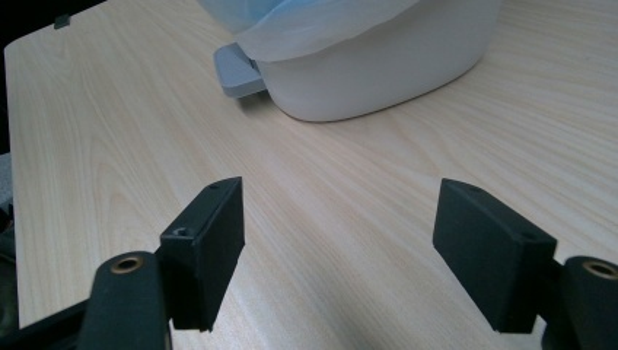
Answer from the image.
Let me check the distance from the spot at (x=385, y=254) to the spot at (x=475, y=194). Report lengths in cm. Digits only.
8.2
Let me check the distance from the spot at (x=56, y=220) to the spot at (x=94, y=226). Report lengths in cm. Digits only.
3.5
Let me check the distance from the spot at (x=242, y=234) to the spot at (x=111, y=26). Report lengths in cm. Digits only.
47.5
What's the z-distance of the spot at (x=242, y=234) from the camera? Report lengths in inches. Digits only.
3.9
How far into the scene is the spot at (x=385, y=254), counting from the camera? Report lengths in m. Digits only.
0.161
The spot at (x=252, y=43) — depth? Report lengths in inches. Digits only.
7.1
